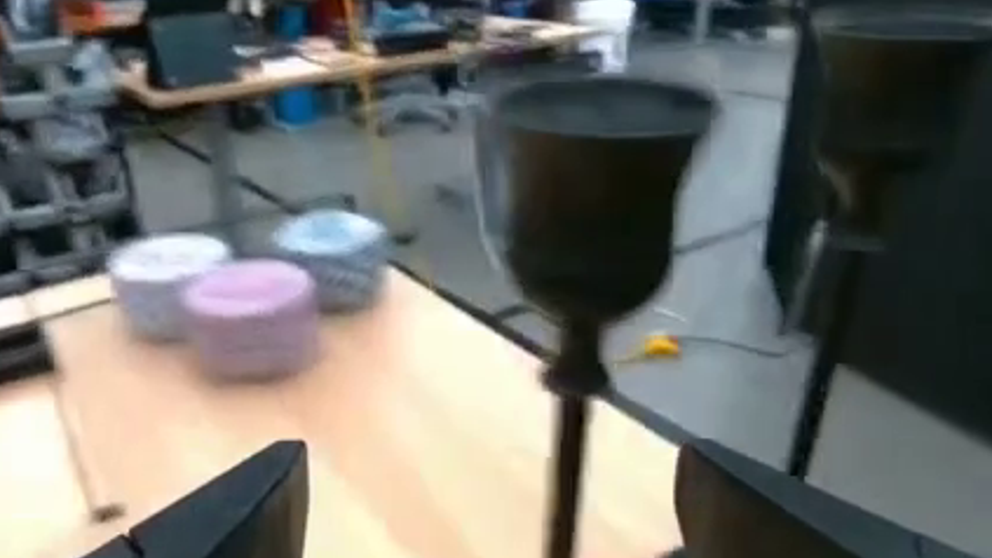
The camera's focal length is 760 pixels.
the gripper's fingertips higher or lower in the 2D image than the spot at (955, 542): higher
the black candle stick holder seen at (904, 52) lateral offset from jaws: right: 7.4 cm
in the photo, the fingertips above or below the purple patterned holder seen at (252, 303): below
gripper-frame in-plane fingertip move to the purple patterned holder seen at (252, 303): left: 8.6 cm / down: 4.9 cm
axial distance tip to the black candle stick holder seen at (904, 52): 4.6 cm
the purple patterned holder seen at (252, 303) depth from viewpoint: 34.3 cm
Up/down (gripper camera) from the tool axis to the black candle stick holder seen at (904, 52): up
